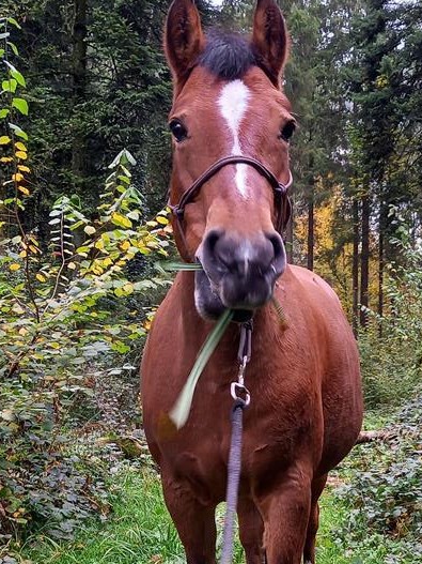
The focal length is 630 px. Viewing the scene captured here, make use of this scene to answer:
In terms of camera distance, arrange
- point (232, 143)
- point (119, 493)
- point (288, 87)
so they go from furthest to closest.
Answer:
point (288, 87) → point (119, 493) → point (232, 143)

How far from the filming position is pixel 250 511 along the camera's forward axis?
273cm

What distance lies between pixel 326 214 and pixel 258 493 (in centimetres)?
3051

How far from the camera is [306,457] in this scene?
2.38m

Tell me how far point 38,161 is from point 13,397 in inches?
444

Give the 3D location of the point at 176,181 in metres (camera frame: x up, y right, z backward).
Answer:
(0.33, -0.11, -2.37)

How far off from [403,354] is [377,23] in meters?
9.78

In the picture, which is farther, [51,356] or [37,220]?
[37,220]

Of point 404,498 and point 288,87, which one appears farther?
point 288,87

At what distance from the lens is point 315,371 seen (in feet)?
8.78

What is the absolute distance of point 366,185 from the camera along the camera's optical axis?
71.1 ft

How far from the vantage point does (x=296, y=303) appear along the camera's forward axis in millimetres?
2735

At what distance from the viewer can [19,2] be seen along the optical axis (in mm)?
15451

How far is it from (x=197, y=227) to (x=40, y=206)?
47.8ft

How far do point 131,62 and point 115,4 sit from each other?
1080 mm

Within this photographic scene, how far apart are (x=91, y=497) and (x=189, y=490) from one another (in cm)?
333

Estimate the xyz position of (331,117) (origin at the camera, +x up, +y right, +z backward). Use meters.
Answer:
(5.85, 4.56, -24.69)

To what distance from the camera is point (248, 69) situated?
2.43 meters

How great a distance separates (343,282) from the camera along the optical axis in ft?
96.2

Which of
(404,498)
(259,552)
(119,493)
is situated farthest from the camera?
(119,493)

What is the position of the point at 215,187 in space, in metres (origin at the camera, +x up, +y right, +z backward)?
(0.27, 0.02, -2.08)

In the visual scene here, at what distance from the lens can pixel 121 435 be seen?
7666mm

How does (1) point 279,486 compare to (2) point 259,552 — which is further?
(2) point 259,552
